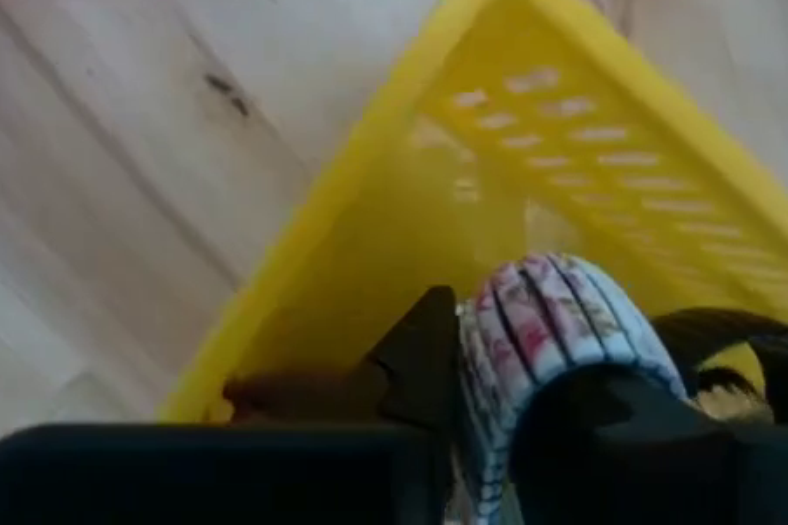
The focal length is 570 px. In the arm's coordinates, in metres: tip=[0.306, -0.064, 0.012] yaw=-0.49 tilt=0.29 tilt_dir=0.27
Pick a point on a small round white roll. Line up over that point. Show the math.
Small round white roll: pixel (553, 321)
Going straight down, the gripper lands at: (441, 276)
Gap right in the image ≈ 0.000 m
Gap up in the image ≈ 0.009 m (measured in the arm's xy plane; from this camera angle, the point appears below the landing spot)
Image right, in the arm's axes = (cos(yaw), sin(yaw)) = (cos(-0.49), sin(-0.49)) = (0.882, -0.471)
Image up, in the arm's axes = (-sin(yaw), cos(yaw)) = (0.471, 0.882)
Move = gap right × image right + gap up × image up = 0.000 × (0.882, -0.471) + 0.009 × (0.471, 0.882) = (0.004, 0.008) m
Target = tip + move = (0.306, -0.064) + (0.004, 0.008) = (0.310, -0.056) m
Length of the move = √(0.004² + 0.008²) = 0.009 m
Already lined up (within 0.02 m)? 0.009 < 0.02, so yes
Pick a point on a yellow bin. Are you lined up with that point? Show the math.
Yellow bin: pixel (593, 159)
Going straight down, the gripper lands at: (441, 276)
Gap right in the image ≈ 0.021 m
Gap up in the image ≈ 0.028 m
Image right, in the arm's axes = (cos(yaw), sin(yaw)) = (cos(-0.49), sin(-0.49)) = (0.882, -0.471)
Image up, in the arm's axes = (-sin(yaw), cos(yaw)) = (0.471, 0.882)
Move = gap right × image right + gap up × image up = 0.021 × (0.882, -0.471) + 0.028 × (0.471, 0.882) = (0.032, 0.015) m
Target = tip + move = (0.306, -0.064) + (0.032, 0.015) = (0.338, -0.049) m
Length of the move = √(0.032² + 0.015²) = 0.035 m
Lined up (within 0.02 m)? 0.035 ≥ 0.02, so no
